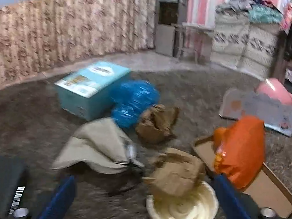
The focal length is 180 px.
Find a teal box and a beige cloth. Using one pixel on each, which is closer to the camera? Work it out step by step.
Teal box: pixel (93, 88), depth ≈ 24.6 cm
Beige cloth: pixel (97, 145), depth ≈ 19.2 cm
Compare the depths: 19.2 < 24.6
Answer: beige cloth
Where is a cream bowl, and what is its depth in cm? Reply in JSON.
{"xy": [183, 213], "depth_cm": 14.4}
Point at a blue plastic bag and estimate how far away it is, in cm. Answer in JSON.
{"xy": [133, 103], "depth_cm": 24.4}
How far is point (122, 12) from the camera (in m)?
2.257
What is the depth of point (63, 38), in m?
1.952
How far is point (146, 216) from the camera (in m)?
0.148
